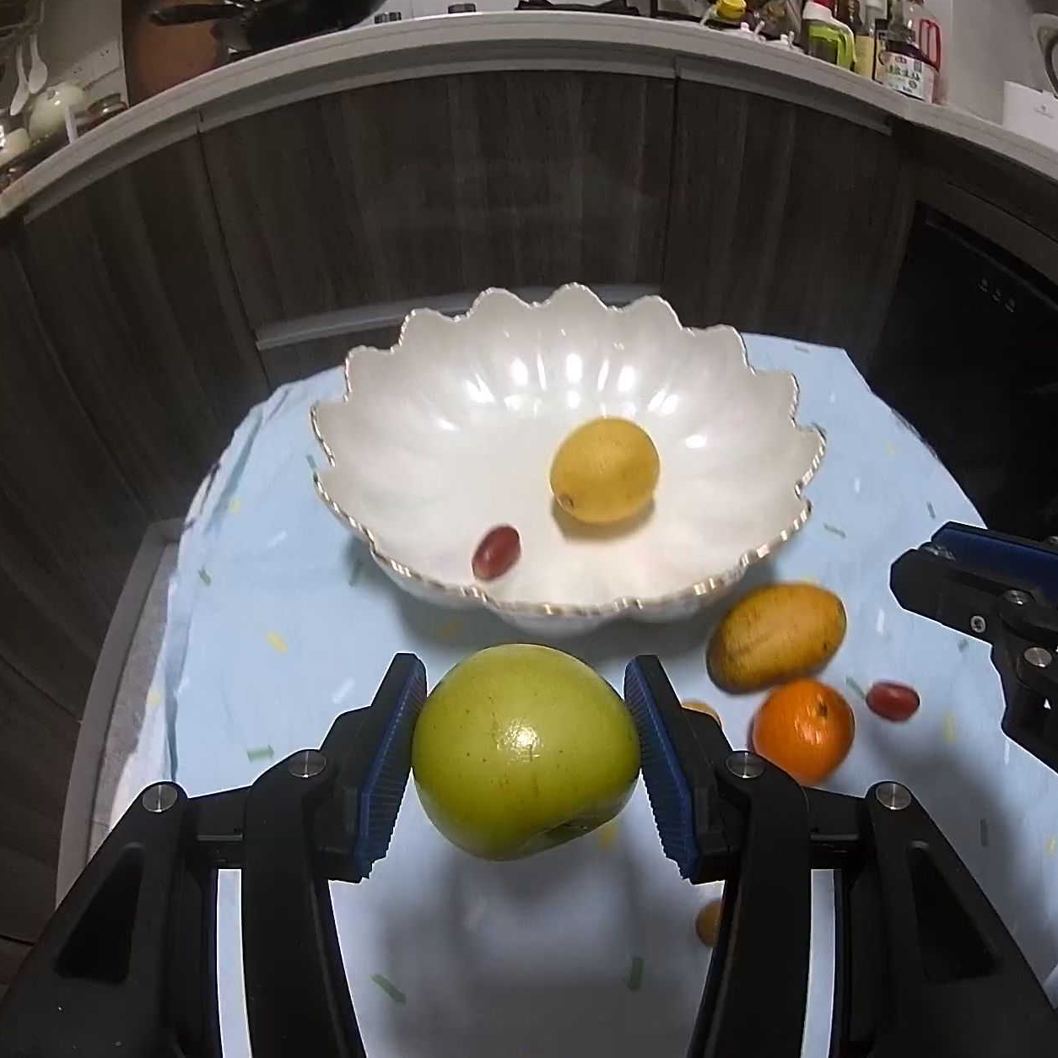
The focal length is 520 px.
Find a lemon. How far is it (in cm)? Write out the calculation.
Pixel: (603, 473)
Endpoints: (550, 471), (659, 471)
Apparent size = 659 - 550 = 109 px
True size ≈ 5.8 cm
Distance = focal length · true size / apparent size = 520 · 5.8 / 109 = 27.7 cm
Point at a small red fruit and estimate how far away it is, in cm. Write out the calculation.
Pixel: (499, 549)
Endpoints: (474, 575), (517, 532)
Apparent size = √((517 - 474)² + (575 - 532)²) = 61 px
True size ≈ 3.2 cm
Distance = focal length · true size / apparent size = 520 · 3.2 / 61 = 27.3 cm
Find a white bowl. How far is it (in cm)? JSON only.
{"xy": [444, 431], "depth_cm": 34.1}
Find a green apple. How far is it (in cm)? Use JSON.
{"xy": [523, 743], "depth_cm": 8.7}
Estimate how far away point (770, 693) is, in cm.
22.4
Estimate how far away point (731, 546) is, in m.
0.258
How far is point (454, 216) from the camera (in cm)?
55.7
